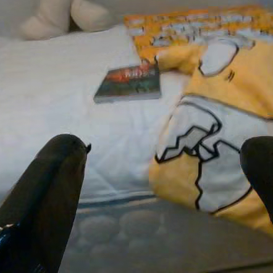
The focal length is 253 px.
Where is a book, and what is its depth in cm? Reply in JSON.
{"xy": [129, 80], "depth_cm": 59.7}
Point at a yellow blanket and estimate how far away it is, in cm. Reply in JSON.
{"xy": [260, 106], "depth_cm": 43.1}
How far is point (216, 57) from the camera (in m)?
0.534
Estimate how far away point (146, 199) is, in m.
0.408
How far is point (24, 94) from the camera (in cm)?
62.7
